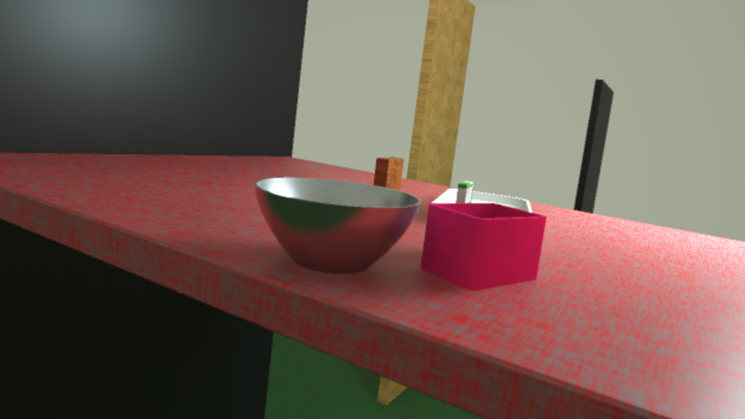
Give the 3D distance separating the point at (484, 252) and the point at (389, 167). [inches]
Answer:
Approximately 14.6 inches.
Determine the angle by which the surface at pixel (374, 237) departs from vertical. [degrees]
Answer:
Approximately 30 degrees.
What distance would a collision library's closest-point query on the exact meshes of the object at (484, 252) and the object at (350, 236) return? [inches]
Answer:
Approximately 0.3 inches.
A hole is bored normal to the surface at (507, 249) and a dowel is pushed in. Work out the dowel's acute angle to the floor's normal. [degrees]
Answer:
Approximately 90 degrees.
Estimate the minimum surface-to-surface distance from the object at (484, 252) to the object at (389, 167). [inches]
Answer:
Approximately 11.4 inches.
